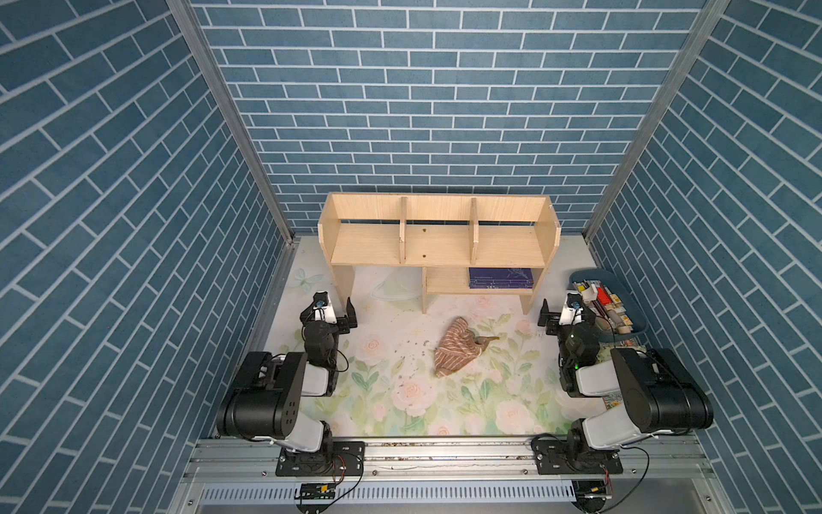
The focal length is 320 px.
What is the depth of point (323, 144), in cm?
98.0
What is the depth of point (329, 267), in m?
0.836
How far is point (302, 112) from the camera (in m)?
0.902
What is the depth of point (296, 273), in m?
1.119
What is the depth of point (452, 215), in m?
0.865
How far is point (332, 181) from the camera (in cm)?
108.3
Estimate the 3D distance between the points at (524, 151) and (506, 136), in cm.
8.1
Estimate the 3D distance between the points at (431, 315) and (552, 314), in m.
0.362
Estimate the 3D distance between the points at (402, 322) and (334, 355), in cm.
28.1
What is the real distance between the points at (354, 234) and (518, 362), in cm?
59.4
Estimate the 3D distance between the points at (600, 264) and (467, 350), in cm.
68.5
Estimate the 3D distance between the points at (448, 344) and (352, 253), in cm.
37.3
